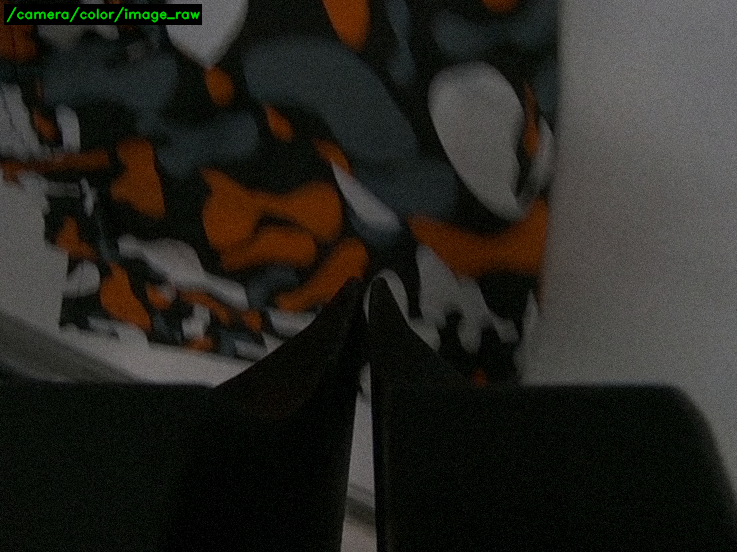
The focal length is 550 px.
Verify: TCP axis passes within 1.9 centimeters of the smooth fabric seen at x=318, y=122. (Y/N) N.
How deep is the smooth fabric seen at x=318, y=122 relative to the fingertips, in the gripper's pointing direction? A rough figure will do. 10 centimeters.
